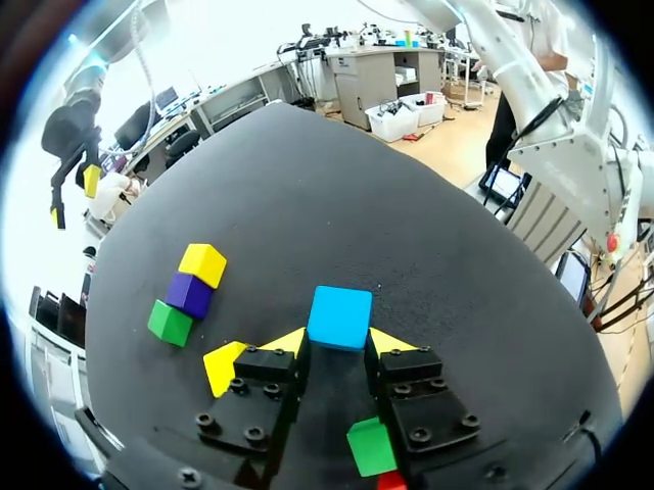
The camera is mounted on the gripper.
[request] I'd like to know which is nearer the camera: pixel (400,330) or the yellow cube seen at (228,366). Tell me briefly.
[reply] Going with the yellow cube seen at (228,366).
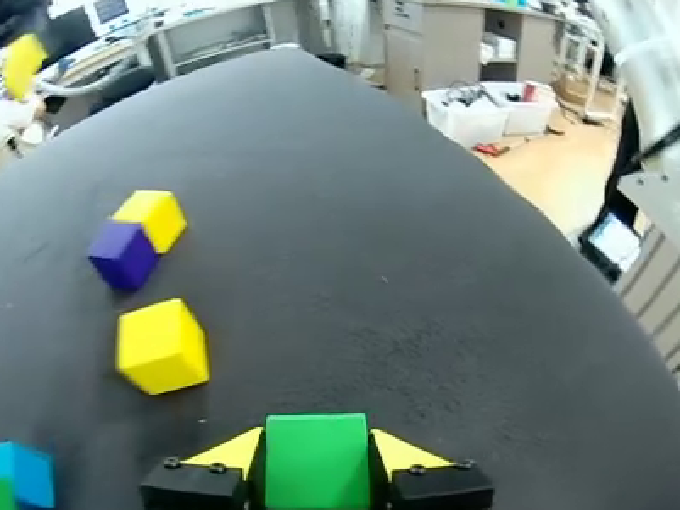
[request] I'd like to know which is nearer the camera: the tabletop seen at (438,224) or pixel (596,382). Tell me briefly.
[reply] Going with pixel (596,382).
